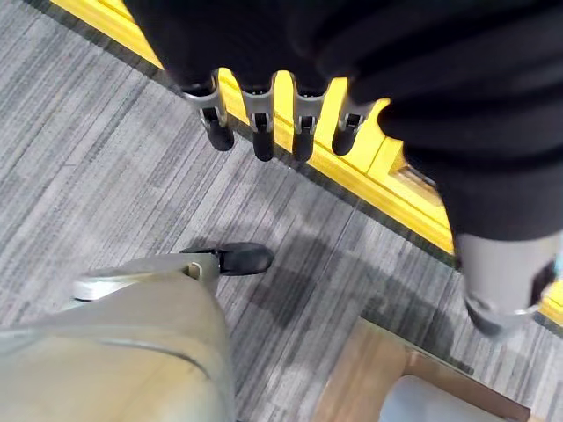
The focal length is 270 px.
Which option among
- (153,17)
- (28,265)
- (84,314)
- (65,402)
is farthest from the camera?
(28,265)

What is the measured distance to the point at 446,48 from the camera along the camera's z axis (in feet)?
0.15

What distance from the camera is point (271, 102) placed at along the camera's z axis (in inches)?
4.92

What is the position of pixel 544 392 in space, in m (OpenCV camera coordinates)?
(0.638, 0.414, 0.670)

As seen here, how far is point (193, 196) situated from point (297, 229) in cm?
24.1

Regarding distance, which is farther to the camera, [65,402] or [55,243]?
[55,243]

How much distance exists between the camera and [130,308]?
17.1 cm

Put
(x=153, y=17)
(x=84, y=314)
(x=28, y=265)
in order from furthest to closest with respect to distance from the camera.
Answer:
1. (x=28, y=265)
2. (x=84, y=314)
3. (x=153, y=17)

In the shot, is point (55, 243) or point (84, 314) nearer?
point (84, 314)

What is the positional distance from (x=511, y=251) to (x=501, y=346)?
2.606ft

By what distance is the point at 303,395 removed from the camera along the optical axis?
57.1cm

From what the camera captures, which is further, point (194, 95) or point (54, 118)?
point (54, 118)

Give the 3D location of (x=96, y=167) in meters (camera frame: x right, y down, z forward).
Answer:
(-0.404, -0.125, 0.585)

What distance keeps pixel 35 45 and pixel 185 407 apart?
0.83 metres

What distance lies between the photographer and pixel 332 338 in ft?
1.94

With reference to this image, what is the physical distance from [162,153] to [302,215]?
0.34 meters

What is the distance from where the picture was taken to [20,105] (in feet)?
1.89

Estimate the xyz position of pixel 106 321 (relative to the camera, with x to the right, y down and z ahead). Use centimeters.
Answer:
(-9.7, 5.1, 14.8)

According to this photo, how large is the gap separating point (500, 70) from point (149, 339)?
0.16m

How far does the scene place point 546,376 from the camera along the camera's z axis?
67.4 centimetres

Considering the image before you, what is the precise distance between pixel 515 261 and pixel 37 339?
189mm

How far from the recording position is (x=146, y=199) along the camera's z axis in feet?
1.94

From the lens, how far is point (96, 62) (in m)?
0.60
